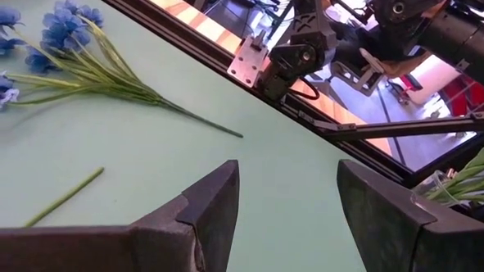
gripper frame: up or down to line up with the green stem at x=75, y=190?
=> The gripper should go down.
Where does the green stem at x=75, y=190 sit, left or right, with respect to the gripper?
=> That's left.
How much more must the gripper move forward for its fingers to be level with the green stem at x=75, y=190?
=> The green stem at x=75, y=190 is 4.0 in ahead.
